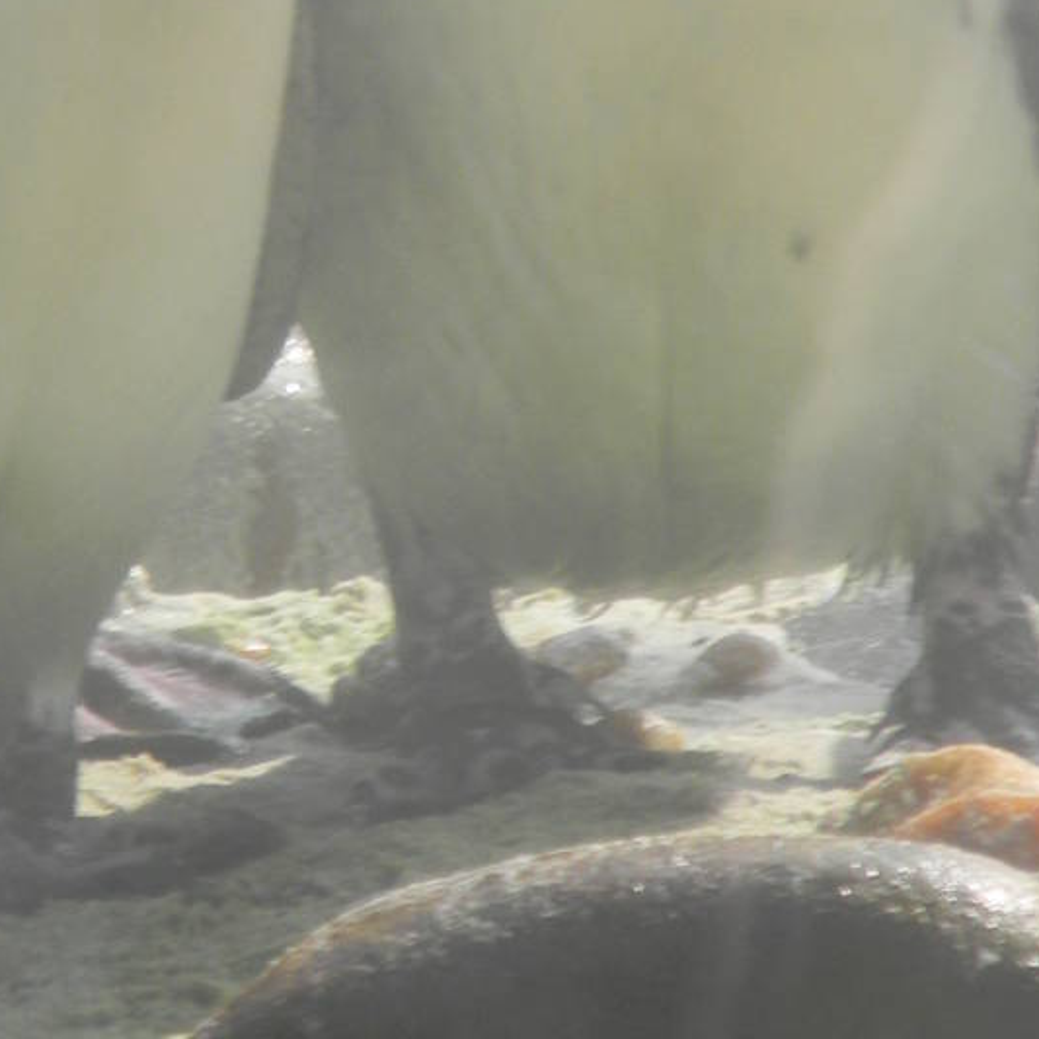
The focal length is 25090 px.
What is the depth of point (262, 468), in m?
7.504
